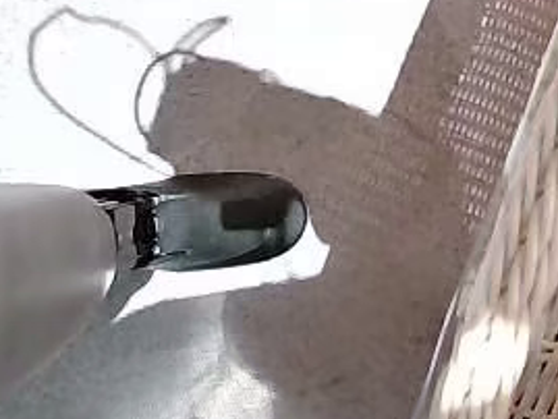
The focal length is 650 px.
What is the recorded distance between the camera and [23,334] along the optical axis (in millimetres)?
251

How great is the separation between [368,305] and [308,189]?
104mm

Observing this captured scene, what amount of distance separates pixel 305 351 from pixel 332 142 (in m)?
0.166

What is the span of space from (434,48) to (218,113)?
0.615 ft

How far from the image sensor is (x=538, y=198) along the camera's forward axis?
16.1 centimetres

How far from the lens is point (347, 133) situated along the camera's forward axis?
52.3 centimetres

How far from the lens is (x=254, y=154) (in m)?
0.521

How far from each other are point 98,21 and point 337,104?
19.8 cm

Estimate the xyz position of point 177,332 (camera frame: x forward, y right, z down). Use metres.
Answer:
(0.518, -0.075, 0.092)

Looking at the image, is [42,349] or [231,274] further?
[231,274]

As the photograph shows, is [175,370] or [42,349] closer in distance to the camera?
[42,349]

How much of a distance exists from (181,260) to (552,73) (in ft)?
1.168

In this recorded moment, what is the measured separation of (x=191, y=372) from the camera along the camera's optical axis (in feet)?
1.701

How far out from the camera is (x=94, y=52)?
20.33 inches

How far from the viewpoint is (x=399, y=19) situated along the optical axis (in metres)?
0.525

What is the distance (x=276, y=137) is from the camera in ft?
1.712

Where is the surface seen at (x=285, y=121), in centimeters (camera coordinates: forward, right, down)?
(52.2, 0.5, -7.2)

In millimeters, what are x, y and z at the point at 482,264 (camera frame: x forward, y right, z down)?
(164, 52, 14)

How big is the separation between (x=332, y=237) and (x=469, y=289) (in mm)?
357

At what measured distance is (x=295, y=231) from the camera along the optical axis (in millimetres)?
503

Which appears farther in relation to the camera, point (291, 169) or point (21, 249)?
point (291, 169)
